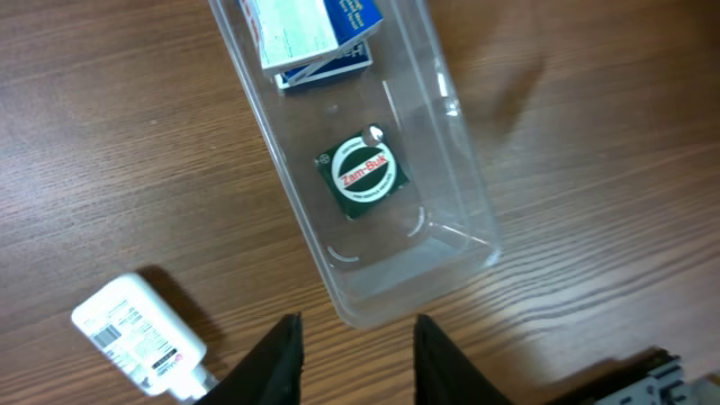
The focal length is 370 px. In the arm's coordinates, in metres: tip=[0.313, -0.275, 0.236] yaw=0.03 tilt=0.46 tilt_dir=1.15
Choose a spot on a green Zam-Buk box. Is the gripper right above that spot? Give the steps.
Green Zam-Buk box: at (358, 168)
Going straight down, the gripper lands at: (303, 229)
Error right in the picture ≈ 0.042 m
Error up in the picture ≈ 0.054 m
Picture right, in the arm's axes = (cos(yaw), sin(yaw)) = (cos(0.03), sin(0.03)) = (1.000, 0.030)
Picture up, in the arm's axes = (-sin(yaw), cos(yaw)) = (-0.030, 1.000)
Move = error right · picture right + error up · picture up = 0.042 · (1.000, 0.030) + 0.054 · (-0.030, 1.000) = (0.040, 0.055) m
New position = tip + move = (0.313, -0.275) + (0.040, 0.055) = (0.353, -0.220) m
Length of the move = √(0.040² + 0.055²) = 0.068 m
Lined up (within 0.02 m)? 0.068 ≥ 0.02, so no
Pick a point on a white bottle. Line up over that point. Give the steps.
White bottle: at (126, 320)
Going straight down, the gripper lands at: (303, 229)
Error right in the picture ≈ -0.137 m
Error up in the picture ≈ -0.065 m
Picture right, in the arm's axes = (cos(yaw), sin(yaw)) = (cos(0.03), sin(0.03)) = (1.000, 0.030)
Picture up, in the arm's axes = (-sin(yaw), cos(yaw)) = (-0.030, 1.000)
Move = error right · picture right + error up · picture up = -0.137 · (1.000, 0.030) + (-0.065) · (-0.030, 1.000) = (-0.135, -0.069) m
New position = tip + move = (0.313, -0.275) + (-0.135, -0.069) = (0.178, -0.344) m
Length of the move = √((-0.135)² + (-0.069)²) = 0.152 m
Lined up already (within 0.02 m)? 0.152 ≥ 0.02, so no
